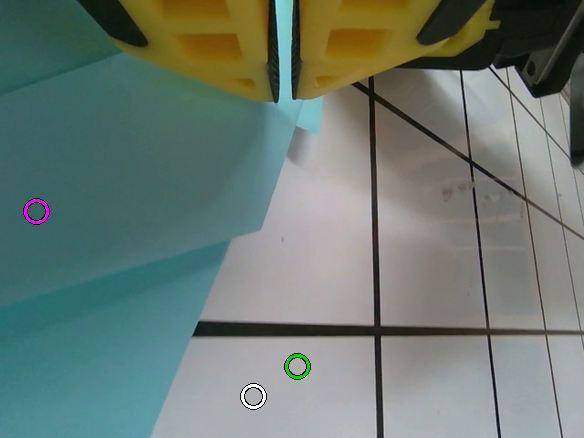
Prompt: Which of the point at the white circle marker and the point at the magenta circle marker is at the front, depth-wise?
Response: point at the magenta circle marker

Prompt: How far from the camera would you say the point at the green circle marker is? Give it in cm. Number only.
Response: 10.5

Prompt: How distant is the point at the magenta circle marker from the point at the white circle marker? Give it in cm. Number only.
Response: 6.7

